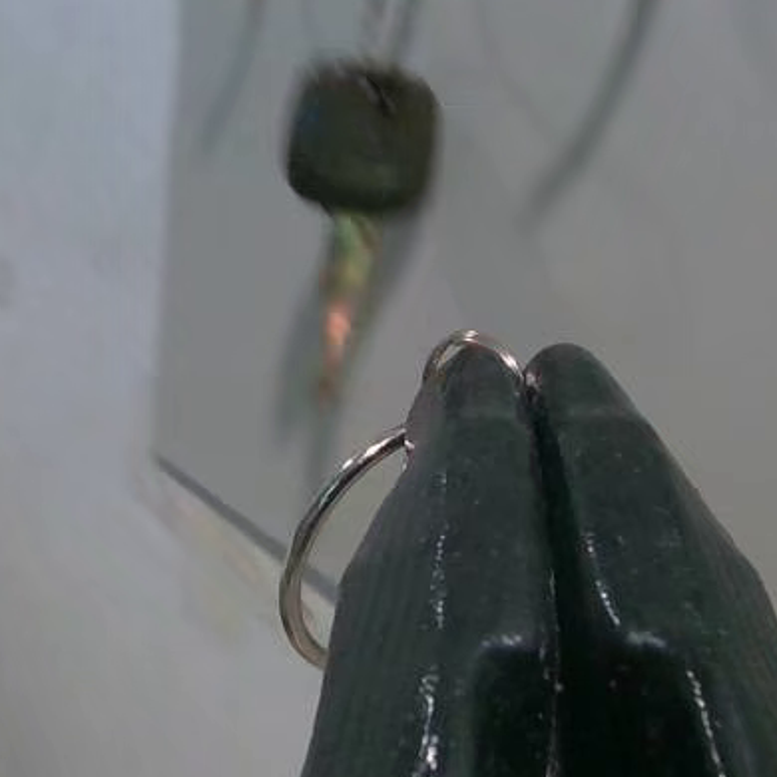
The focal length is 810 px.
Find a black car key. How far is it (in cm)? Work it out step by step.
Pixel: (363, 120)
Endpoints: (353, 211), (372, 61)
Span in pixels = √((372 - 353)² + (211 - 61)²) = 151 px
Actual span ≈ 3.3 cm
Depth = focal length × actual span / span in pixels = 810 × 3.3 / 151 = 17.7 cm
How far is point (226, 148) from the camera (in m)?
0.24
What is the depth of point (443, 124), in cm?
18.5
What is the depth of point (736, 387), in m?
0.15
